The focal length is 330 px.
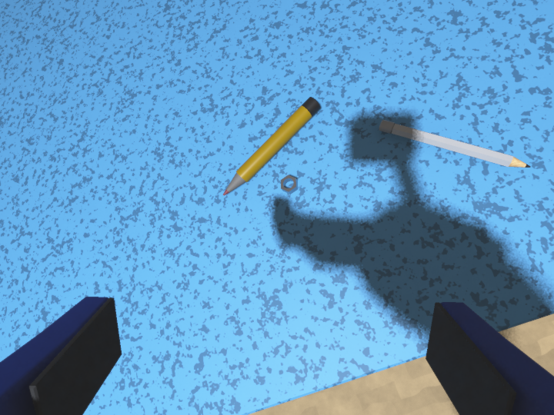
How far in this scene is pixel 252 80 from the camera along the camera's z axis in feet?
1.275

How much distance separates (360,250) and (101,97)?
403 millimetres

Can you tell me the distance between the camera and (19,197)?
44.5 centimetres

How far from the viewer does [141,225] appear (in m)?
0.378

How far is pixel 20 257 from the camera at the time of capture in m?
0.417

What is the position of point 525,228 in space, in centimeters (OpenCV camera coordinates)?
(20.6, 1.8, 27.1)

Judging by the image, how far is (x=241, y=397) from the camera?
0.298 meters

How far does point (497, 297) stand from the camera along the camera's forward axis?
26.4 cm

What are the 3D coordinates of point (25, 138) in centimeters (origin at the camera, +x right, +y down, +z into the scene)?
(-36.4, -10.0, 47.4)

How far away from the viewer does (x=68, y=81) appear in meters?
0.481

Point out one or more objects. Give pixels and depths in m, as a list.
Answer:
- marker [274,143]: 0.340 m
- pencil [452,144]: 0.295 m
- nut [287,180]: 0.337 m

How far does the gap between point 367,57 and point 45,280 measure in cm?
45.5

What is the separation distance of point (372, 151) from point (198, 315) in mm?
240

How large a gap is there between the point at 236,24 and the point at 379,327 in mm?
390

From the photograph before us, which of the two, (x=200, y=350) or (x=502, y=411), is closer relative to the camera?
(x=502, y=411)

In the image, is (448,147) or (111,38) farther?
(111,38)

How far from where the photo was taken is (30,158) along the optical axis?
0.460 m

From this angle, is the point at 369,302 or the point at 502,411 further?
the point at 369,302
